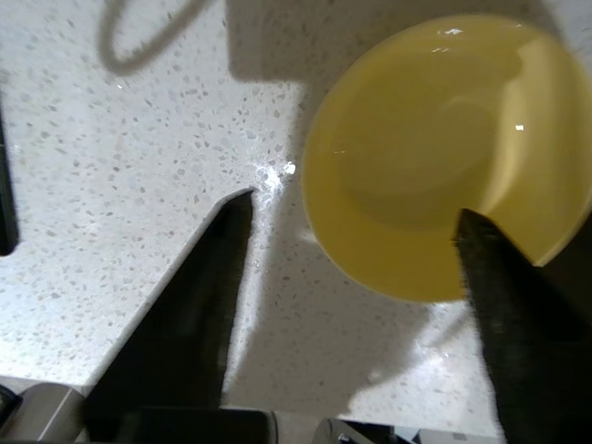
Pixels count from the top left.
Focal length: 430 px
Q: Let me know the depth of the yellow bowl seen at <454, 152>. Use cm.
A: Roughly 21.3 cm from the viewpoint.
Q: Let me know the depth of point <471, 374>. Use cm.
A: 29.1 cm or so.
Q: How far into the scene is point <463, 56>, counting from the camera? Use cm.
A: Estimated at 19.2 cm.
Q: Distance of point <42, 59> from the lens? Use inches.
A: 8.2 in from the camera.
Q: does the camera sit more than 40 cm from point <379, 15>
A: No
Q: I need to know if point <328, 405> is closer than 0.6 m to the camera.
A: Yes
